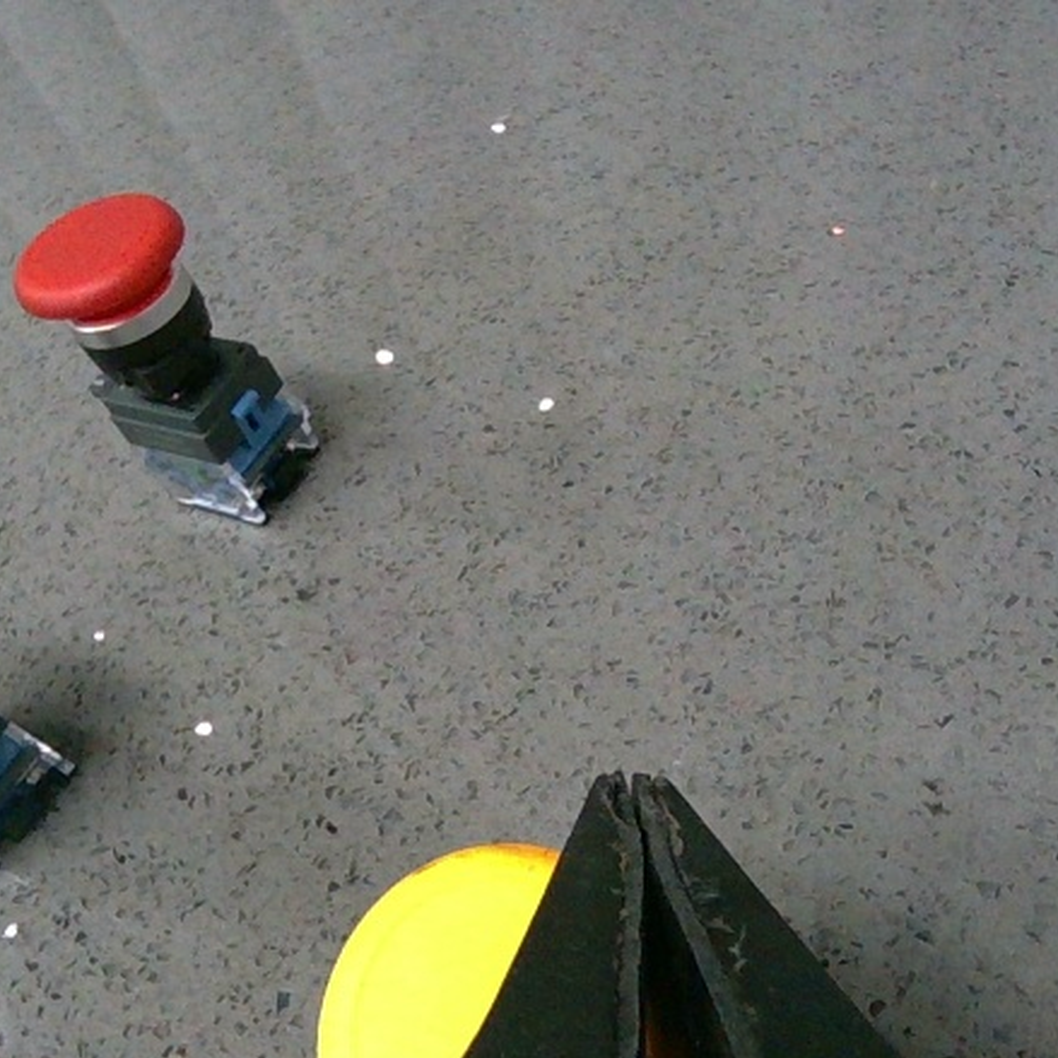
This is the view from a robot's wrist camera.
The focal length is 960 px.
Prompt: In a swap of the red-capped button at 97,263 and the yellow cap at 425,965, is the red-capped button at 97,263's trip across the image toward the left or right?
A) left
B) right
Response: B

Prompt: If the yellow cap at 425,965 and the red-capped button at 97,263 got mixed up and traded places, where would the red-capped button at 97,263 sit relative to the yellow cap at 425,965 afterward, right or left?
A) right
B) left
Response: A

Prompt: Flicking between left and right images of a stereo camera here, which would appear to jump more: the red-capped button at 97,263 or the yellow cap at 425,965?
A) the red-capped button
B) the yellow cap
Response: B

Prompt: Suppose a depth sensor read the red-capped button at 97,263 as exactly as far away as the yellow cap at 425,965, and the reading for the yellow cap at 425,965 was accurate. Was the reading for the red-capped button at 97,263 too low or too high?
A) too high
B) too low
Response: B

